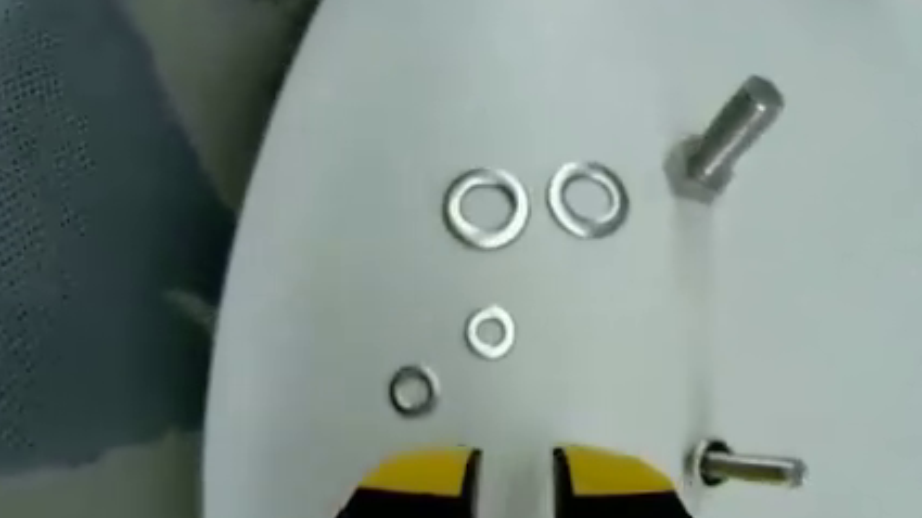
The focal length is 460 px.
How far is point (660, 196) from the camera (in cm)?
20.0
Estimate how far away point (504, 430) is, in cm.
16.0
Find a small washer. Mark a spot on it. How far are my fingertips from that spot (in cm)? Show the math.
Where the fingertips would meet: at (513, 457), depth ≈ 12.5 cm
Small washer: at (573, 222), depth ≈ 19.1 cm
Ahead = object depth − fingertip depth = 19.1 − 12.5 = 6.6 cm
Right of the fingertips ≈ 2.7 cm
Down from the fingertips ≈ -7.2 cm
Total distance = √(ahead² + right² + down²) = √(6.6² + 2.7² + (-7.2)²) = 10.1 cm
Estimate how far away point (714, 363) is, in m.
0.17
